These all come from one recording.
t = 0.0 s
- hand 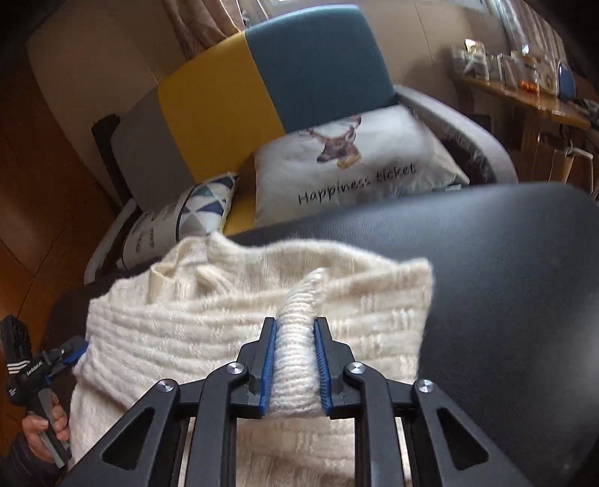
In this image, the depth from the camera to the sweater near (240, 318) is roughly 0.171 metres.
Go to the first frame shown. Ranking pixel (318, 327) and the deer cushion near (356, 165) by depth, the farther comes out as the deer cushion near (356, 165).
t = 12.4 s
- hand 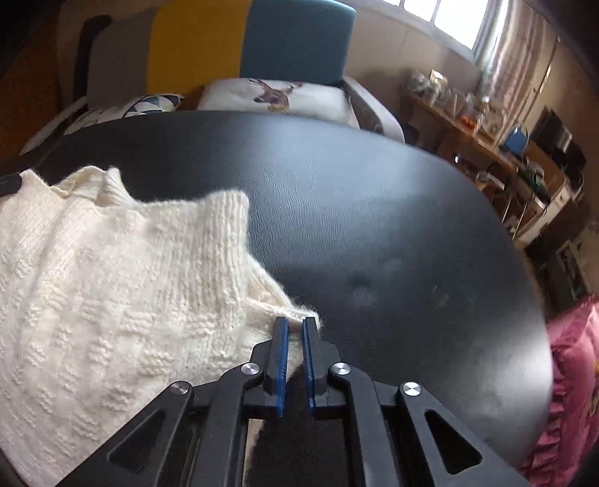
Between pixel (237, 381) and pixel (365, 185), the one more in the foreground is pixel (237, 381).
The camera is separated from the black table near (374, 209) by 0.230 metres.
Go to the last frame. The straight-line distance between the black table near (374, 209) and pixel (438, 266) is 0.090 metres.
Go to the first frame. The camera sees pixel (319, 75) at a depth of 0.513 metres.
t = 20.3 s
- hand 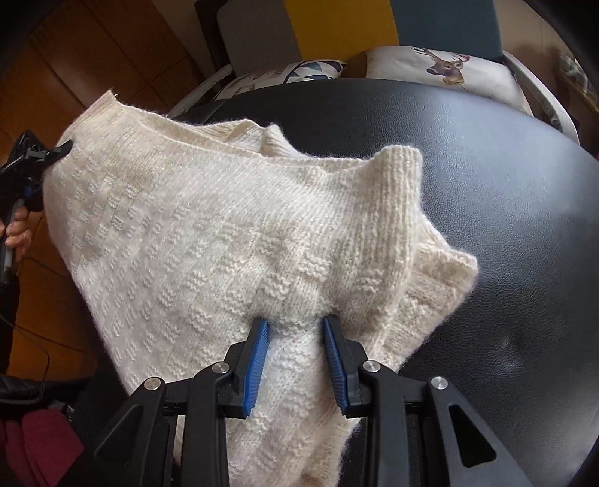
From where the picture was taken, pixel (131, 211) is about 0.179 metres away.
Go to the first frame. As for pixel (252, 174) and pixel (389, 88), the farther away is pixel (252, 174).
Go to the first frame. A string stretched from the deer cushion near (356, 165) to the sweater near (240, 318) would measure 0.432 metres.
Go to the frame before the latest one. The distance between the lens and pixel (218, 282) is 0.133 metres.
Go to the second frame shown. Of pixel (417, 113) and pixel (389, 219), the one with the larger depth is pixel (417, 113).
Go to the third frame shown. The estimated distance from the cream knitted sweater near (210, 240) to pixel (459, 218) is 0.176 metres.
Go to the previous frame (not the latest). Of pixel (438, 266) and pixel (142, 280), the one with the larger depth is pixel (438, 266).
